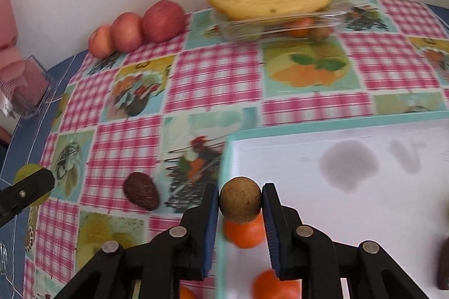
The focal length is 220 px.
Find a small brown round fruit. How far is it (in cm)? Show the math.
Pixel: (239, 201)
Endpoints: (240, 176), (240, 224)
Size in the image = 224 - 176 = 48 px
Physical size ~ 2.5 cm
Depth = focal length * physical size / size in the image = 220 * 2.5 / 48 = 11.5 cm
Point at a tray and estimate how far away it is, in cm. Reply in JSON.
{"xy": [400, 201], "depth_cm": 15.7}
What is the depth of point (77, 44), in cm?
43.2
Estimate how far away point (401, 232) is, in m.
0.144
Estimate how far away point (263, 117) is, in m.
0.231
